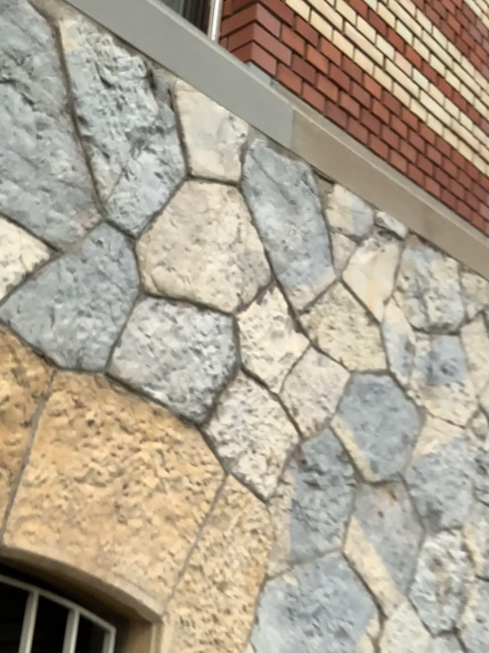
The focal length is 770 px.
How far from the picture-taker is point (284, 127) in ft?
7.56

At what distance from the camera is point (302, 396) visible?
7.25 feet

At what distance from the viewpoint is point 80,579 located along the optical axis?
1652 mm

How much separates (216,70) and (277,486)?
1.15m

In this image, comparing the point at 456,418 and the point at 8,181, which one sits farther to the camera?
the point at 456,418

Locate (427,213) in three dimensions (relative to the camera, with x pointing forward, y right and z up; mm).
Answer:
(2941, 701, 430)

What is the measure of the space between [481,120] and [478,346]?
1.25 meters

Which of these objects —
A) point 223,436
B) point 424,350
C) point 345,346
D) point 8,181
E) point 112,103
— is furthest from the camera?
point 424,350

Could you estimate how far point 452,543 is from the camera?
2.70 meters

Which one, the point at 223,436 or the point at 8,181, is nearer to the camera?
the point at 8,181

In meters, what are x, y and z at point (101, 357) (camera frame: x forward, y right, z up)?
(1.73, -0.32, -0.07)

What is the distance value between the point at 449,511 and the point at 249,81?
1612 millimetres

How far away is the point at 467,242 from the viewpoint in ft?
10.1

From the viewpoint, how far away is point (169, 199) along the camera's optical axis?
1.93m

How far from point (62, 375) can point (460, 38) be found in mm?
2771

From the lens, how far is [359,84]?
2.88m

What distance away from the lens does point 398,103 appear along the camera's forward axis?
3068 millimetres

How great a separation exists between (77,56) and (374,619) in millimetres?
1790

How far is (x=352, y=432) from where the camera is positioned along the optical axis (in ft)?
7.88

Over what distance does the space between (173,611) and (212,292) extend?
30.8 inches

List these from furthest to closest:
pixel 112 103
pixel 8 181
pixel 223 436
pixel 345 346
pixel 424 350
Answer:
pixel 424 350 > pixel 345 346 > pixel 223 436 > pixel 112 103 > pixel 8 181

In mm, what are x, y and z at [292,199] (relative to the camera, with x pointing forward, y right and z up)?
(2283, 140, 376)

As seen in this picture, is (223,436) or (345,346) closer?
(223,436)
